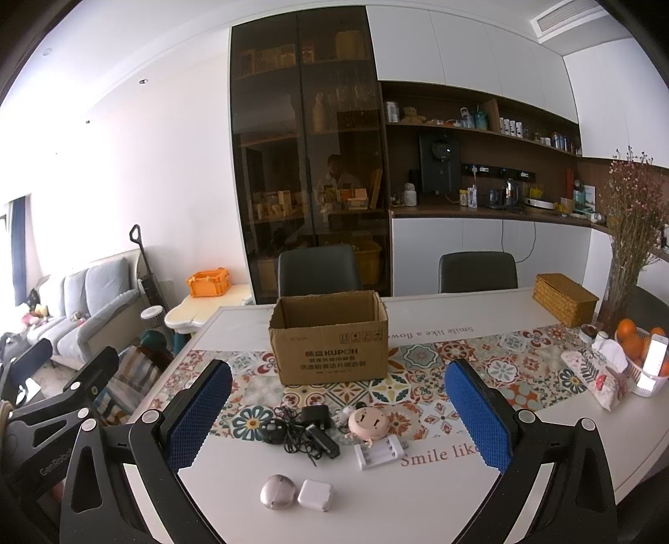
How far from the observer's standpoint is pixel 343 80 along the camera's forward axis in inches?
42.69

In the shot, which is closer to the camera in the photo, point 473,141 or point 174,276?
point 473,141

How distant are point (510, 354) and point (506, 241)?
3.162 ft

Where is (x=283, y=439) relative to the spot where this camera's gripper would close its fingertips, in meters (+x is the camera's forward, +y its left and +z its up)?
(0.257, 0.097, -0.226)

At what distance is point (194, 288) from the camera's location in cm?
169.0

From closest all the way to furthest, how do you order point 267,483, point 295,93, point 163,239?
point 267,483
point 295,93
point 163,239

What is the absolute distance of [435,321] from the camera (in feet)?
2.44

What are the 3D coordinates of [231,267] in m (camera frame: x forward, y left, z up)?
(1.852, 0.821, 0.160)

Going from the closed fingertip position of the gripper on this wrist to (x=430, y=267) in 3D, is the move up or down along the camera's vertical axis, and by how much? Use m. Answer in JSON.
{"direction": "up", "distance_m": 0.149}

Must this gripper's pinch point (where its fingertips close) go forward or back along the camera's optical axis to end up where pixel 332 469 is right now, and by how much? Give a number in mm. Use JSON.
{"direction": "forward", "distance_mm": 215}

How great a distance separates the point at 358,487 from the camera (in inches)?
12.15

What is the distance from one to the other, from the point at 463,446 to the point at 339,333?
31.7 cm

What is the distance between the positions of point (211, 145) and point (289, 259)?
3.858 feet

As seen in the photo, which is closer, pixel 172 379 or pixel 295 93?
pixel 172 379

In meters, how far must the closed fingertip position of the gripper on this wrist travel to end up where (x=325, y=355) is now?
0.39

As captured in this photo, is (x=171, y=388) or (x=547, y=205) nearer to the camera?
(x=171, y=388)

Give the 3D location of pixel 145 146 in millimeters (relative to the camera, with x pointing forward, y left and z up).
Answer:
(1466, 1634, 1197)

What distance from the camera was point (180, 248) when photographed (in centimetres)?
180.8

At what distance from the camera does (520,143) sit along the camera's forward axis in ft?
4.32

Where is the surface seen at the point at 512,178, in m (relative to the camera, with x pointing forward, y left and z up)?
(1.448, -1.273, 0.805)

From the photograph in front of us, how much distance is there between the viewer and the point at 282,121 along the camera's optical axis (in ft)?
3.86

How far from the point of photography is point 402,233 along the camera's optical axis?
4.186 ft

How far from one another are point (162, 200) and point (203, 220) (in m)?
0.46

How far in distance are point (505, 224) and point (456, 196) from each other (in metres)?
0.42

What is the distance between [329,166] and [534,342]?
1.26 metres

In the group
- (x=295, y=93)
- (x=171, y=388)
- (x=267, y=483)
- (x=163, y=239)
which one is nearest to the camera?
(x=267, y=483)

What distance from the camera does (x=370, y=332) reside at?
1.593 feet
